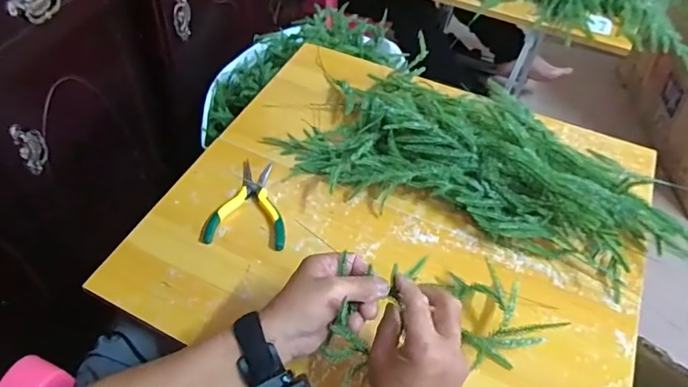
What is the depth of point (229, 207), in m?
0.672
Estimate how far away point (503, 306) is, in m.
0.523
